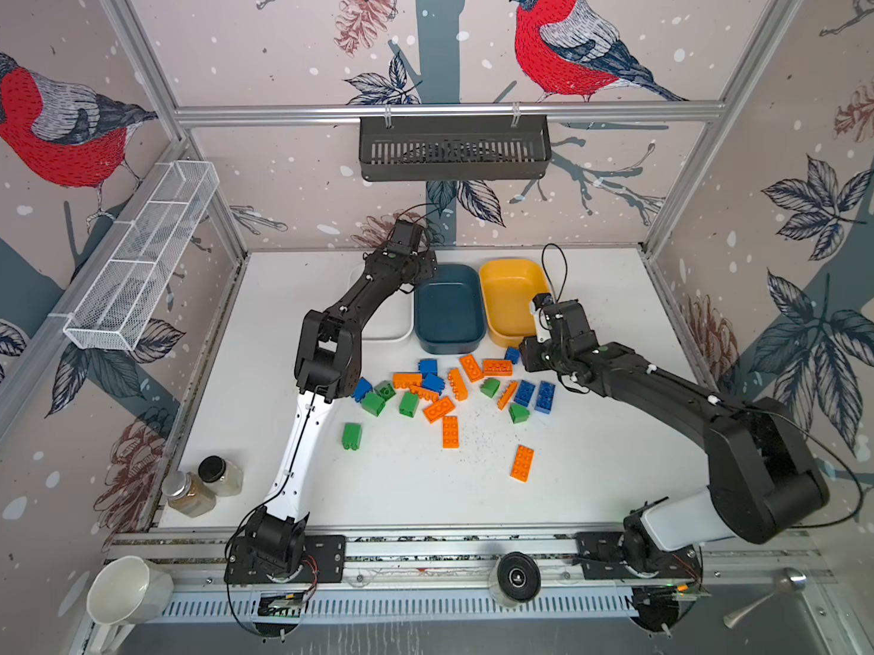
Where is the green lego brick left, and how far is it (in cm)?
(372, 403), 91.7 cm
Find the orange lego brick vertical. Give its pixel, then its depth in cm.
(456, 379), 95.6 cm
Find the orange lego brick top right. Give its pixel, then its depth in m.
(491, 366), 0.977 m
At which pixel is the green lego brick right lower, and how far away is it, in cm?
(518, 413), 89.7 cm
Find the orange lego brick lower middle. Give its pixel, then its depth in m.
(450, 422), 0.903 m
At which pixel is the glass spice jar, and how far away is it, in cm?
(188, 494), 73.4 cm
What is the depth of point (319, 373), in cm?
67.4
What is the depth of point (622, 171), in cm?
109.6
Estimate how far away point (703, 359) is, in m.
1.052
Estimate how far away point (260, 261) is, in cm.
122.8
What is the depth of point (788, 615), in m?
0.704
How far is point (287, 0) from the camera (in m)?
0.812
